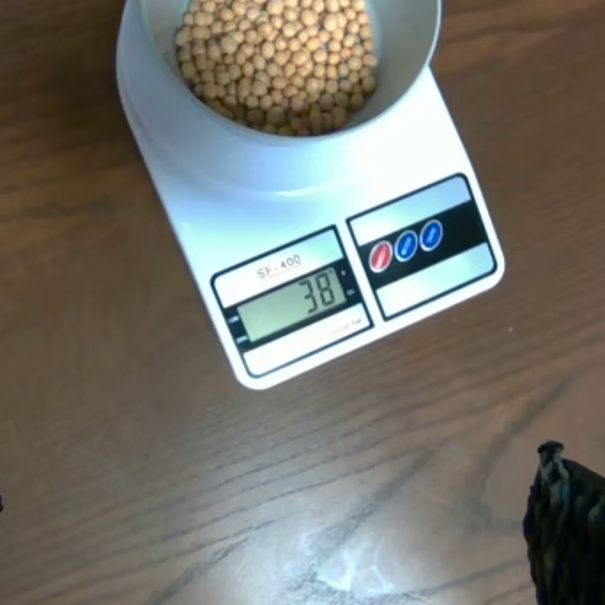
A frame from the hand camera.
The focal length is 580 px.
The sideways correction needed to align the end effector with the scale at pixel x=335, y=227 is 1.3 inches to the right.
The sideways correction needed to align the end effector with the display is 0.8 inches to the right.
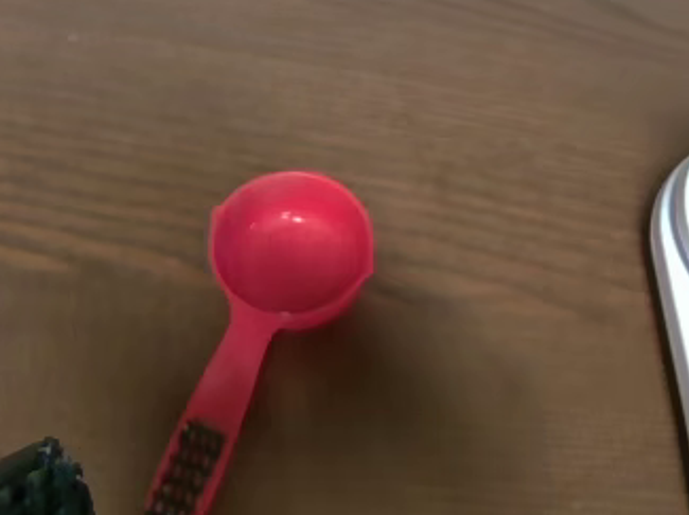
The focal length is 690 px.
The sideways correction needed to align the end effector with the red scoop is 2.1 inches to the left.
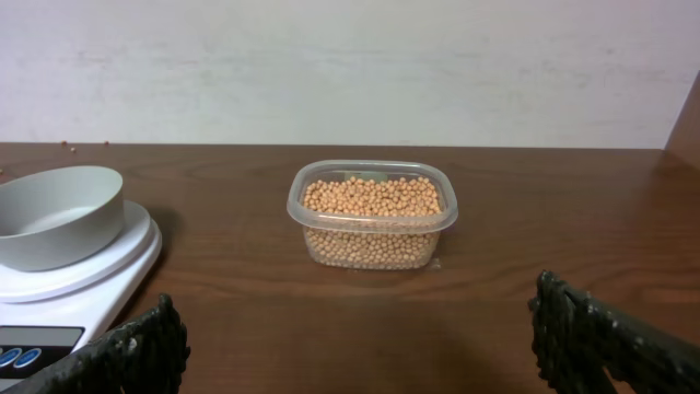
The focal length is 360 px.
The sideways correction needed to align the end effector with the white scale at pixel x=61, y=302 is 9.2 inches to the left.
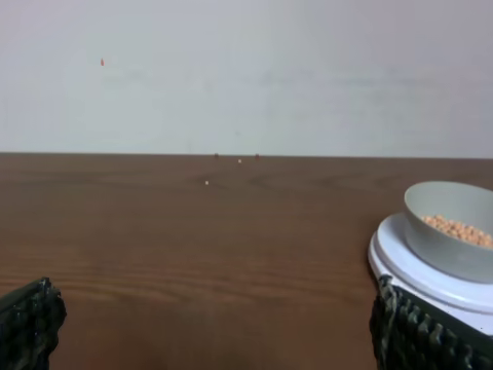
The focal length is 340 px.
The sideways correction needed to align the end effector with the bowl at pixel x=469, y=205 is 10.5 inches to the right.
